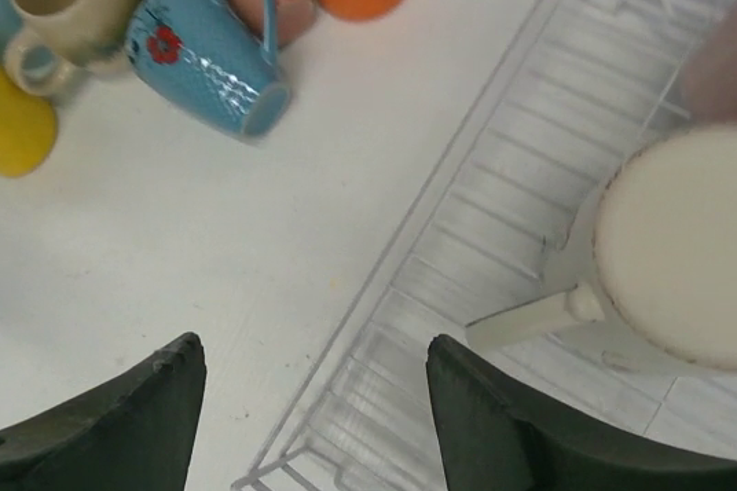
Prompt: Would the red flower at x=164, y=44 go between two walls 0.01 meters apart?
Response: no

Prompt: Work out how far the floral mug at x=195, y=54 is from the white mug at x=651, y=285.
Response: 31.3 centimeters

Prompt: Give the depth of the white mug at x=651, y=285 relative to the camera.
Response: 21.0 centimeters

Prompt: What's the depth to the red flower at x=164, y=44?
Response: 37.2 centimeters

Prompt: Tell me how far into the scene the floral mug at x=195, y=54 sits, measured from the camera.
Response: 37.0 centimeters

